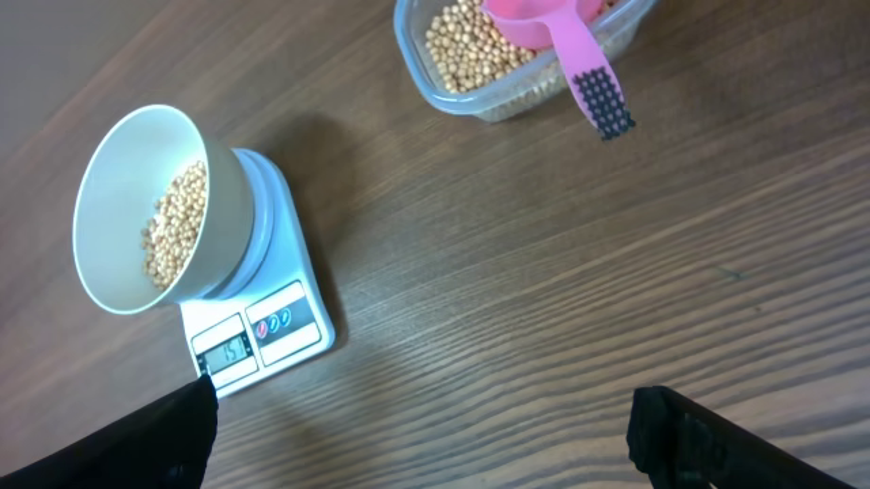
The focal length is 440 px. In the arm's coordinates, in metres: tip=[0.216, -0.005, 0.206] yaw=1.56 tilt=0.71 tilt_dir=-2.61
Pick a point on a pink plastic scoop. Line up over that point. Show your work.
Pink plastic scoop: pixel (538, 25)
Where the gripper would land: (563, 346)
Gap right in the image ≈ 0.003 m
Gap up in the image ≈ 0.186 m
Image right, in the arm's axes = (cos(yaw), sin(yaw)) = (cos(1.56), sin(1.56)) = (0.011, 1.000)
Image up, in the arm's axes = (-sin(yaw), cos(yaw)) = (-1.000, 0.011)
Move = gap right × image right + gap up × image up = 0.003 × (0.011, 1.000) + 0.186 × (-1.000, 0.011) = (-0.186, 0.005) m
Target = tip + move = (0.216, -0.005) + (-0.186, 0.005) = (0.030, 0.000) m
Distance to move = √((-0.186)² + 0.005²) = 0.186 m
Lined up already (within 0.02 m)? 0.186 ≥ 0.02, so no
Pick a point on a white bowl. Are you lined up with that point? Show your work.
White bowl: pixel (155, 143)
Where the gripper would land: (563, 346)
Gap right in the image ≈ -0.329 m
Gap up in the image ≈ 0.165 m
Image right, in the arm's axes = (cos(yaw), sin(yaw)) = (cos(1.56), sin(1.56)) = (0.011, 1.000)
Image up, in the arm's axes = (-sin(yaw), cos(yaw)) = (-1.000, 0.011)
Move = gap right × image right + gap up × image up = -0.329 × (0.011, 1.000) + 0.165 × (-1.000, 0.011) = (-0.169, -0.327) m
Target = tip + move = (0.216, -0.005) + (-0.169, -0.327) = (0.047, -0.332) m
Distance to move = √((-0.169)² + (-0.327)²) = 0.368 m
Lined up (within 0.02 m)? 0.368 ≥ 0.02, so no
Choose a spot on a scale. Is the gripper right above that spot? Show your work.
Scale: pixel (258, 325)
Where the gripper would land: (563, 346)
Gap right in the image ≈ -0.252 m
Gap up in the image ≈ 0.009 m
Image right, in the arm's axes = (cos(yaw), sin(yaw)) = (cos(1.56), sin(1.56)) = (0.011, 1.000)
Image up, in the arm's axes = (-sin(yaw), cos(yaw)) = (-1.000, 0.011)
Move = gap right × image right + gap up × image up = -0.252 × (0.011, 1.000) + 0.009 × (-1.000, 0.011) = (-0.012, -0.252) m
Target = tip + move = (0.216, -0.005) + (-0.012, -0.252) = (0.204, -0.257) m
Distance to move = √((-0.012)² + (-0.252)²) = 0.252 m
Lined up (within 0.02 m)? 0.252 ≥ 0.02, so no
